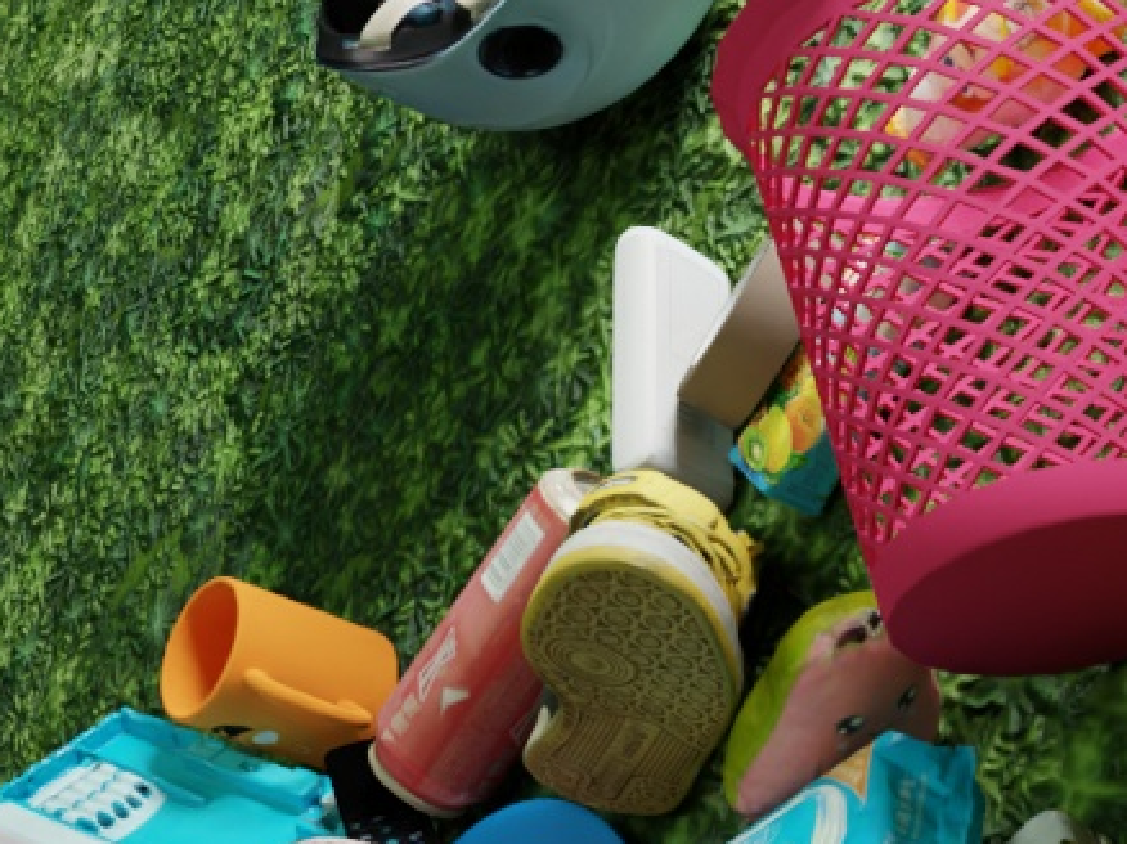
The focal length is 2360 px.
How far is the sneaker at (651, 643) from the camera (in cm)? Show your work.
Edge pixels: (636, 470), (636, 816)
Real span across the line of sight ≈ 13.8 cm
Span in the image = 816 - 470 = 346 px
Distance = focal length · real span / span in the image = 2360 · 13.8 / 346 = 94.1 cm
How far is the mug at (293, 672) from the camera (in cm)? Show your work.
Edge pixels: (169, 632), (378, 711)
Real span across the line of sight ≈ 11.4 cm
Span in the image = √((378 - 169)² + (711 - 632)²) = 223 px
Distance = focal length · real span / span in the image = 2360 · 11.4 / 223 = 120.6 cm
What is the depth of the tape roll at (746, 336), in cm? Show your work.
Edge pixels: (775, 243), (686, 405)
Real span across the line of sight ≈ 7.9 cm
Span in the image = √((775 - 686)² + (405 - 243)²) = 185 px
Distance = focal length · real span / span in the image = 2360 · 7.9 / 185 = 100.8 cm
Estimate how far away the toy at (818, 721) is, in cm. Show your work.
Edge pixels: (722, 781), (937, 683)
Real span across the line of sight ≈ 8.7 cm
Span in the image = √((937 - 722)² + (781 - 683)²) = 236 px
Distance = focal length · real span / span in the image = 2360 · 8.7 / 236 = 87.0 cm
